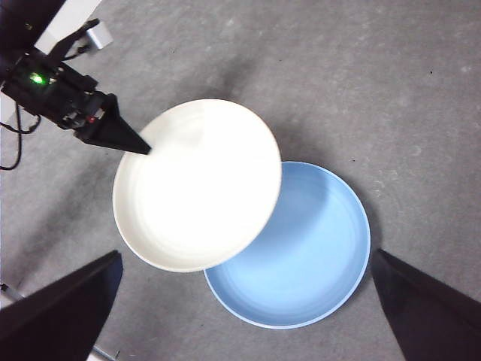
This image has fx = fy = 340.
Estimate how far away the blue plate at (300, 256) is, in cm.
38.7
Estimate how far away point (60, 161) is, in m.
0.631
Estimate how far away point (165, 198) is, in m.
0.408
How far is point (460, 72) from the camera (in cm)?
45.1
